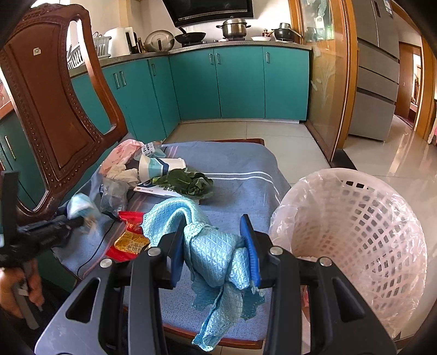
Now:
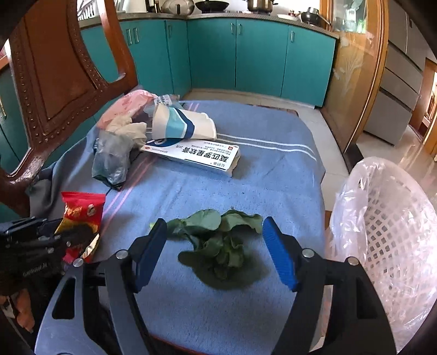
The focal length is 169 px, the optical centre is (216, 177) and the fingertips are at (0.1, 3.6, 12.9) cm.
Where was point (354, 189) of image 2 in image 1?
[286, 204]
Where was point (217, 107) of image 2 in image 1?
[192, 149]
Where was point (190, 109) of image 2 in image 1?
[170, 154]
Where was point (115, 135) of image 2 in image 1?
[114, 181]
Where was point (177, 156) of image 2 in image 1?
[160, 193]
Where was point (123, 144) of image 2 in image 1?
[121, 188]
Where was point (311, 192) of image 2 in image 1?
[260, 210]
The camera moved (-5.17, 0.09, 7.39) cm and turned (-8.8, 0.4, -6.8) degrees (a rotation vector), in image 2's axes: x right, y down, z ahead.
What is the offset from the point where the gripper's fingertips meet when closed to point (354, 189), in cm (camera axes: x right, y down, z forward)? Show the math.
Match in image 1: (286, 204)
Lens distortion: too large to triangulate
Depth ≈ 12.2 cm
Right of the camera ≈ 13.4 cm
Down from the camera ≈ 1.2 cm
From the fingertips = (right, down, depth) - fingertips = (13.4, 1.2, 12.2) - (0.1, 3.6, 12.9) = (13.3, -2.4, -0.7) cm
Would the fingertips close on that exact spot? no
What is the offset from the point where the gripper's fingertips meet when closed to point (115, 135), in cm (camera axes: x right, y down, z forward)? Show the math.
Match in image 1: (114, 181)
Lens distortion: too large to triangulate
Depth ≈ 19.2 cm
Right of the camera ≈ -13.6 cm
Down from the camera ≈ -5.6 cm
From the fingertips = (right, down, depth) - fingertips = (-13.6, -5.6, 19.2) - (0.1, 3.6, 12.9) = (-13.7, -9.2, 6.3) cm
Would the fingertips close on that exact spot? no
